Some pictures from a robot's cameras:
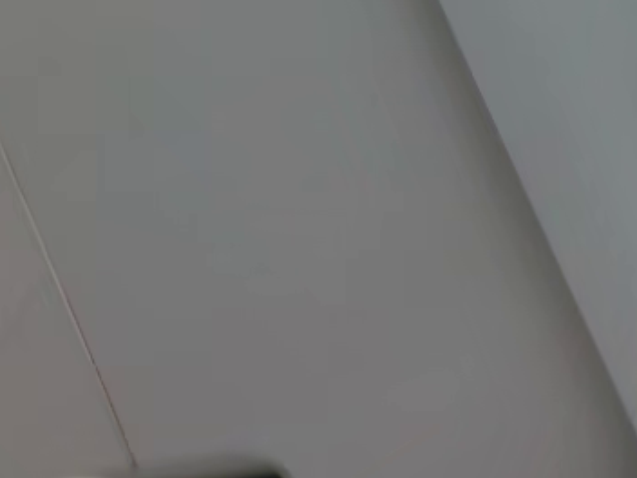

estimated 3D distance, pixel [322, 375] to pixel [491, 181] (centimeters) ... 19
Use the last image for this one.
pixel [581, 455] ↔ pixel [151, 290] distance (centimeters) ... 34
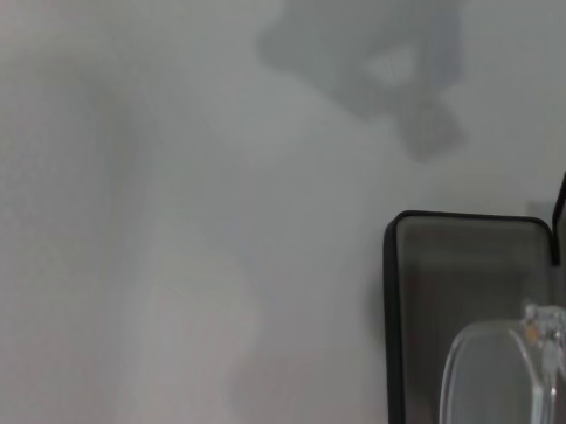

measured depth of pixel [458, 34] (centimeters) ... 31
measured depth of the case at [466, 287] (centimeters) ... 26
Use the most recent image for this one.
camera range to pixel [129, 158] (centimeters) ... 26
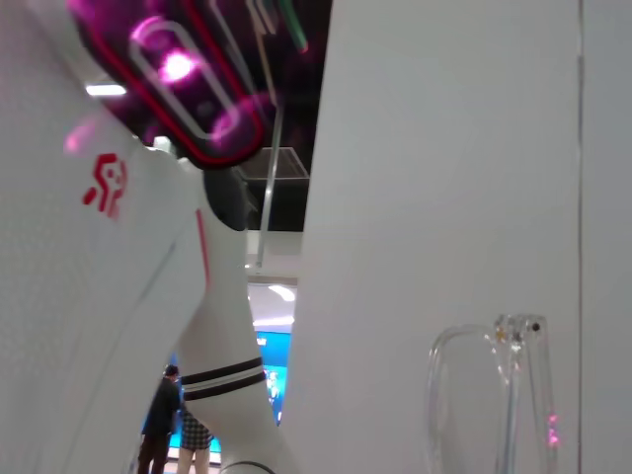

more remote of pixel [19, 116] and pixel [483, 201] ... pixel [483, 201]
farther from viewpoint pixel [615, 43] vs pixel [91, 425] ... pixel [615, 43]
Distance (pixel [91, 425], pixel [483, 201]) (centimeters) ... 59
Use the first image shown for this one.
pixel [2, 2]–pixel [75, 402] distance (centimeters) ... 28
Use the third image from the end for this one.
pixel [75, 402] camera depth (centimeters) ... 75
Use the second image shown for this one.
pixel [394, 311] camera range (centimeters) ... 26
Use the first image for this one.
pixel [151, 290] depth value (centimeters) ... 76
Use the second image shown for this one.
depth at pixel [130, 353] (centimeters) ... 24
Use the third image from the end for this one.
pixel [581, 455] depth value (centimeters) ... 83
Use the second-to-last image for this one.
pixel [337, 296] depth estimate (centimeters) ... 26
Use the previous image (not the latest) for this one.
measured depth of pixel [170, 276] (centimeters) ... 25
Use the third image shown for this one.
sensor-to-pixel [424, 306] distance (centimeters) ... 76
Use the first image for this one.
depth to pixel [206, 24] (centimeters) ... 78
